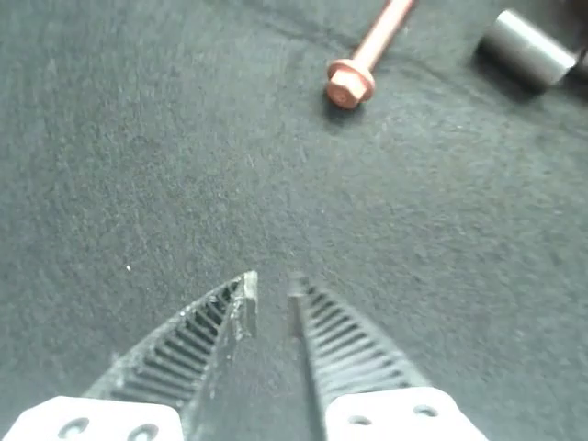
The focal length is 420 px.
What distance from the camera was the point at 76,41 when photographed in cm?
16.7

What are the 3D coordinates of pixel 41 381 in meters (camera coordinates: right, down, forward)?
(-0.084, 0.057, 0.144)

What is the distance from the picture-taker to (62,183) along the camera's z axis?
0.156 m

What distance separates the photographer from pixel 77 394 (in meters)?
0.143

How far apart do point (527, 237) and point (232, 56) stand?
0.131m

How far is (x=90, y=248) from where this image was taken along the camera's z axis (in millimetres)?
152

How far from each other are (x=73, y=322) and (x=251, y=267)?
2.55 inches

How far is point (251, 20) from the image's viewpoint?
16.9 centimetres

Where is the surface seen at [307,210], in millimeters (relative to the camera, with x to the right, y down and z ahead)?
(8, -1, 155)

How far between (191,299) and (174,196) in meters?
0.039

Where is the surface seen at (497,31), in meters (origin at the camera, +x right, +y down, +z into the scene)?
(0.080, -0.069, 0.158)

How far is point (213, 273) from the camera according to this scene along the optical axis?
0.151 metres

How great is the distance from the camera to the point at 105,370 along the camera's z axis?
5.70 inches

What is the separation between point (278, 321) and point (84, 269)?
72 mm

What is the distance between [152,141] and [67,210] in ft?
0.132

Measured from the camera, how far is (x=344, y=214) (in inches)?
6.10

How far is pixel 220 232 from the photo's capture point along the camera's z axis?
153mm
